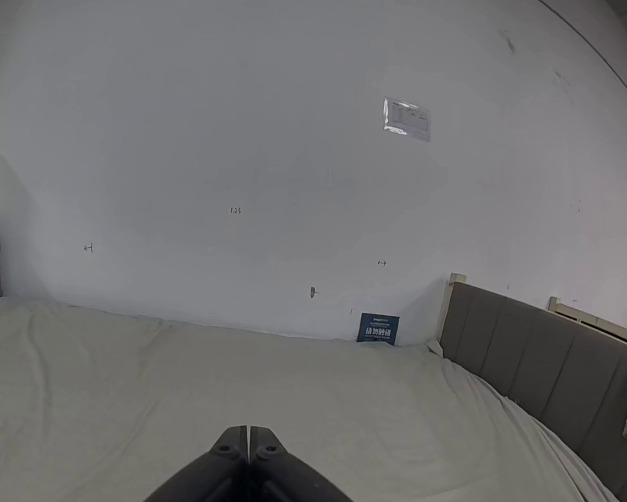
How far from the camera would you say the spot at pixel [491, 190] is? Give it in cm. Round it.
129

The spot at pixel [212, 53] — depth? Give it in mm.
1061

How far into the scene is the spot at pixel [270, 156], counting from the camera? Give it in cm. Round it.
112

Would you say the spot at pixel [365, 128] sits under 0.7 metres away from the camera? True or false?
false

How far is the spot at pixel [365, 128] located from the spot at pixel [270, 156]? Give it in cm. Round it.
41

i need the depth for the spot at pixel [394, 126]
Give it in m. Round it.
1.20

